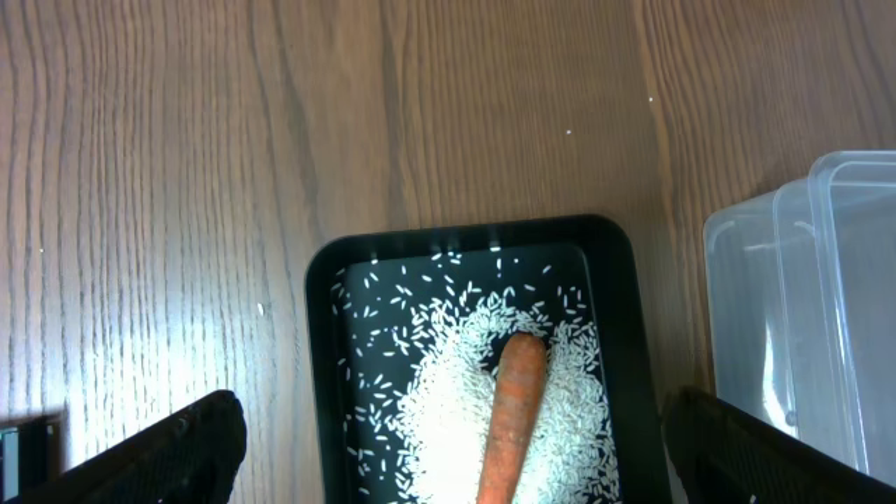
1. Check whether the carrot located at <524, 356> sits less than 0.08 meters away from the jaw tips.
no
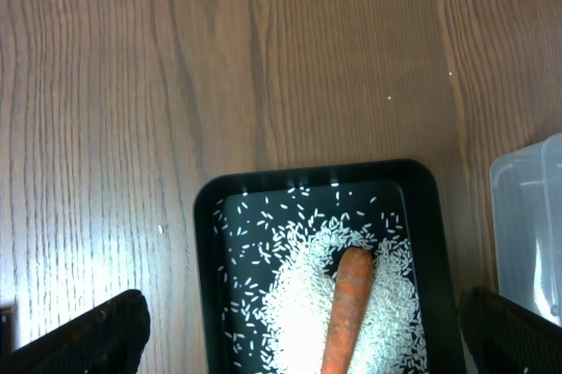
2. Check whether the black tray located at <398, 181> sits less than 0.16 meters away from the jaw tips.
no
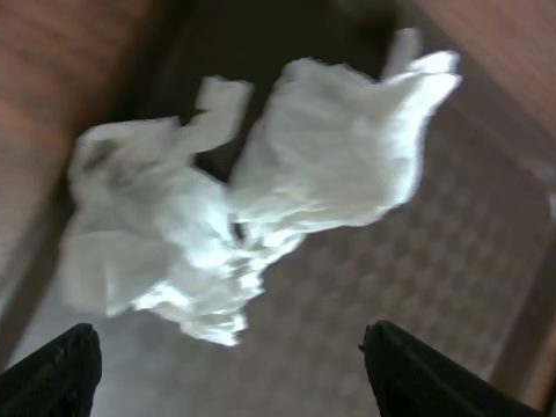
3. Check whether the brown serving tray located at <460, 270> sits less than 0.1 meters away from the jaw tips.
no
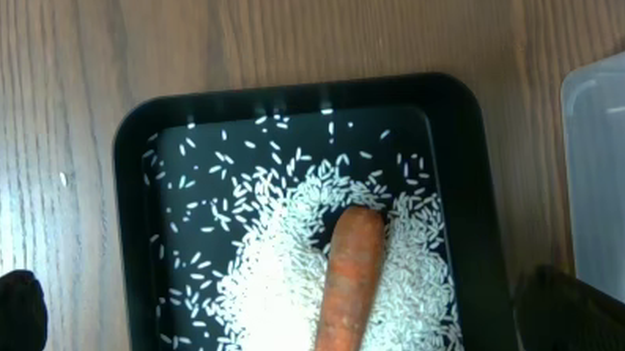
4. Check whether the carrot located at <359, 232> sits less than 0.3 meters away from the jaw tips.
yes
